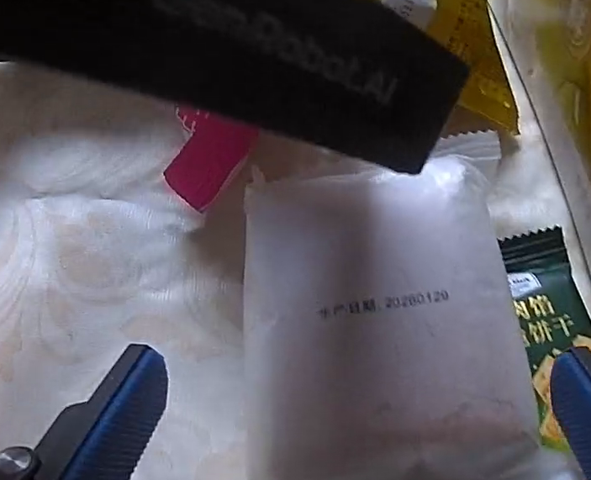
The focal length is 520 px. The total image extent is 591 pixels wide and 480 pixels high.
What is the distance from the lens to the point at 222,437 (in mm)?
134

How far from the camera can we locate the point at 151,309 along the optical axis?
156 millimetres

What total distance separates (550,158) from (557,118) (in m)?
0.019

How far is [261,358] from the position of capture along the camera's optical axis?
0.121 metres

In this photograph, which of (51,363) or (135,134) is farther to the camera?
(135,134)

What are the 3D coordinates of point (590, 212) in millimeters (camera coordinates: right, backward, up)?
(96, -149, 8)

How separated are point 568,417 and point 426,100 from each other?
0.074 m

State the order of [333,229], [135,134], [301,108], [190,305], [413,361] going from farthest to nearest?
[135,134] → [190,305] → [333,229] → [413,361] → [301,108]

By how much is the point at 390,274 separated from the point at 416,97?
0.050 meters

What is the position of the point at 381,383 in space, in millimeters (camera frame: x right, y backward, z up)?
(17, -105, -30)

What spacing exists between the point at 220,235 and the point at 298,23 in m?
0.113

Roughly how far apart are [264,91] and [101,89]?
0.576 ft

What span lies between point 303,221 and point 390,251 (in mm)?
27

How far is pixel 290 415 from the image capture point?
110 mm

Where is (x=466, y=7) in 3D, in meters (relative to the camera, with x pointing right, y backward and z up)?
(0.062, -0.169, 0.086)

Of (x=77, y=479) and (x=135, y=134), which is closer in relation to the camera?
(x=77, y=479)

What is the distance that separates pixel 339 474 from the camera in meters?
0.101

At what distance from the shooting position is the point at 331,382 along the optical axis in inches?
4.27

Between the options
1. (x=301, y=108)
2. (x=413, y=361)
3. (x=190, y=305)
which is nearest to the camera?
(x=301, y=108)

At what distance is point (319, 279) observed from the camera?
12.4 centimetres

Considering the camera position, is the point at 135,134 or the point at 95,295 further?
the point at 135,134

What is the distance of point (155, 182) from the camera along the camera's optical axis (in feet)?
0.603

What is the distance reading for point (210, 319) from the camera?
154 mm
